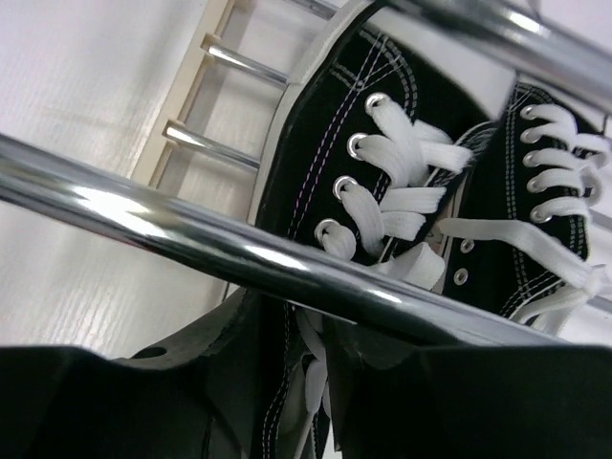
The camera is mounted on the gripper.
From the lens, the shelf rod located at 191,235 is about 89 mm away.
Measured sideways from the fingers, the position of the shelf rod located at 191,235 is 22 mm left.
